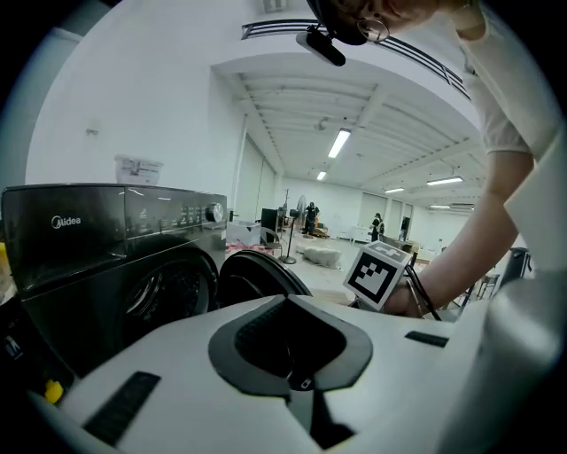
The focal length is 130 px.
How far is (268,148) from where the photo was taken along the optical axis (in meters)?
3.506

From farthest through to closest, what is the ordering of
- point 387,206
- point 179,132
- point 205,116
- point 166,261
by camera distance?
point 387,206 > point 205,116 > point 179,132 > point 166,261

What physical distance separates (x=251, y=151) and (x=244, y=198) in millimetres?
1175

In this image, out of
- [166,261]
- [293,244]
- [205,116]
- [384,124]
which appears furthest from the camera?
[293,244]

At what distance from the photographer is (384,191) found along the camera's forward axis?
470.6cm

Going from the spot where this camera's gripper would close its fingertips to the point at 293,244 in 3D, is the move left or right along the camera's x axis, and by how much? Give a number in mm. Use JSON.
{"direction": "right", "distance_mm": 309}

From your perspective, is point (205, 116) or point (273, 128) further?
point (273, 128)

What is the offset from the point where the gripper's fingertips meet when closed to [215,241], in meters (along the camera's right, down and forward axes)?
(-0.259, -0.005, 0.353)

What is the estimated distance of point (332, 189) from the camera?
17.100 ft

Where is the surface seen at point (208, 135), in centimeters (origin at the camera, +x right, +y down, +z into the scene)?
(-90.6, -113.3, 130.0)

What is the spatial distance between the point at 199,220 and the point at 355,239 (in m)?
5.960

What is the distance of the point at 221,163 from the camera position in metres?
1.725

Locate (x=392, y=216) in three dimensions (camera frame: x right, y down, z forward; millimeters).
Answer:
(4988, -536, 5077)

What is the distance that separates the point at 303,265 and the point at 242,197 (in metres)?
2.057

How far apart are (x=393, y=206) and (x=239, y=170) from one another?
6.471 metres

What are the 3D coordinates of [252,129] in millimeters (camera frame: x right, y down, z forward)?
(-644, -2091, 2414)

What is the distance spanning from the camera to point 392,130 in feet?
5.825

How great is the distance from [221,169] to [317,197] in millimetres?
4268

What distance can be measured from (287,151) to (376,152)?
2.578 metres

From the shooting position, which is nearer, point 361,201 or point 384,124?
point 384,124

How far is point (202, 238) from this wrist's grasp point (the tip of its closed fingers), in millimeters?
377

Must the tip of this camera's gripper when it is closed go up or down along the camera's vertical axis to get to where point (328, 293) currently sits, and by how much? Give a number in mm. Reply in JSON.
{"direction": "down", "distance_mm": 924}

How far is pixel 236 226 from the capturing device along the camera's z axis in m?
1.819

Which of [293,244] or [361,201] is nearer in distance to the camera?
[293,244]

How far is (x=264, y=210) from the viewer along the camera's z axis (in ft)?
11.041

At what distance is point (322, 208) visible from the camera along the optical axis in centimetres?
532.3

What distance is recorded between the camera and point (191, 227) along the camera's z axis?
12.89 inches
